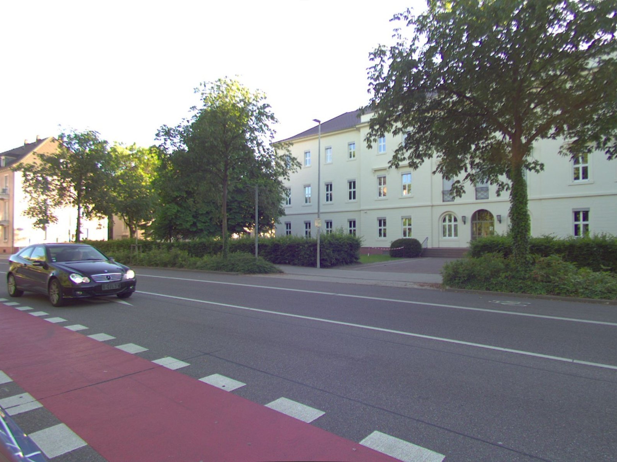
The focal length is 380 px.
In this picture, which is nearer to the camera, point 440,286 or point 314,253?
point 440,286

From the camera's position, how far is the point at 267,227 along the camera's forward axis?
112 ft

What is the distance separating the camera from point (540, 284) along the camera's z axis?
1093 centimetres

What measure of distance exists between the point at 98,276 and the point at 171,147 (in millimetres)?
13406

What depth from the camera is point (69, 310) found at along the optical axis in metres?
8.25

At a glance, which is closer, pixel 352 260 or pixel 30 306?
pixel 30 306

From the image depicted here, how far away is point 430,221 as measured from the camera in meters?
34.3

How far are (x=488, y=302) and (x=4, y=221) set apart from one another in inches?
2470

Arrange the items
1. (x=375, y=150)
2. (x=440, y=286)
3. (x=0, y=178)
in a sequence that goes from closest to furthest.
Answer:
1. (x=440, y=286)
2. (x=375, y=150)
3. (x=0, y=178)

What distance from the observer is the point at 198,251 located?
1162 inches

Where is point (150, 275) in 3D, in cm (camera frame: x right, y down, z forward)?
(-753, 206, 1830)

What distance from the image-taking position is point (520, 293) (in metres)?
10.9

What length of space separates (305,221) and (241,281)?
29.2 metres

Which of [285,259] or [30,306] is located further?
[285,259]

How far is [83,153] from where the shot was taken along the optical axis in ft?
95.0

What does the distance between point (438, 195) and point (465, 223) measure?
3.43 m

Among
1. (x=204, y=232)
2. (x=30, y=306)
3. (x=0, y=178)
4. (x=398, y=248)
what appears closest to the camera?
(x=30, y=306)

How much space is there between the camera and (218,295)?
1060 centimetres

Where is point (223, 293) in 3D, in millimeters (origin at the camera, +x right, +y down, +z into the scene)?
(-2416, 1740, 10941)

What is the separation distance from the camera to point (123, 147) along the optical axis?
1870 inches

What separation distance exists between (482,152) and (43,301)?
15573 millimetres

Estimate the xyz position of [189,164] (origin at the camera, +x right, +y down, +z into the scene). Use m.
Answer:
(-6.15, -3.31, 19.79)

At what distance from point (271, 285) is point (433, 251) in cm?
2163
